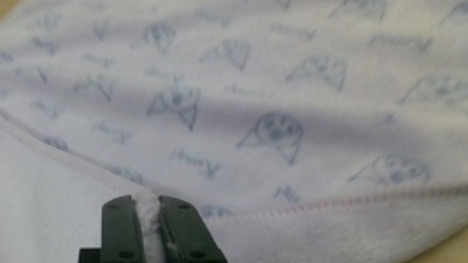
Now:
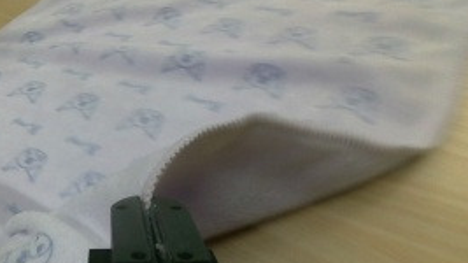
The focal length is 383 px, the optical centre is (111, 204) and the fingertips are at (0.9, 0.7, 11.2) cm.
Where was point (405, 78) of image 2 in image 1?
[466, 144]
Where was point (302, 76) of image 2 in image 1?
[326, 133]
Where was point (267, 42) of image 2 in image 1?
[281, 78]
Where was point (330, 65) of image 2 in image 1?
[365, 119]
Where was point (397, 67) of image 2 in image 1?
[457, 126]
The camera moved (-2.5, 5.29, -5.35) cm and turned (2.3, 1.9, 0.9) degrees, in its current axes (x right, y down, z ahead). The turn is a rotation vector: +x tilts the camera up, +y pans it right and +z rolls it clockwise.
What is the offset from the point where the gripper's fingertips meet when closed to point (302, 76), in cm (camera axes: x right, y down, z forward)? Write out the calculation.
In image 1: (326, 133)
Lens distortion: small
Without the rotation = (326, 133) rotated by (-2.3, -1.9, -0.9) degrees = (307, 147)
Shift in y = 147 - 76 = 71 px
Pixels from centre = 147 - 204 = -57 px
Depth = (focal length * move down - pixels from centre * move ahead) / shift = (383 * 5.29 - (-57) * (-5.35)) / 71 = (2026.07 - 304.95) / 71 = 1721.12 / 71 = 24.2 cm
Right of the camera: about 12.2 cm
Down from the camera: about -8.2 cm
Offset = (right, down, depth) - fingertips = (12.2, -8.2, 24.2) - (0.9, 0.7, 11.2) = (11.3, -8.9, 13.0) cm
If I closed now, would that point be between the fingertips? no
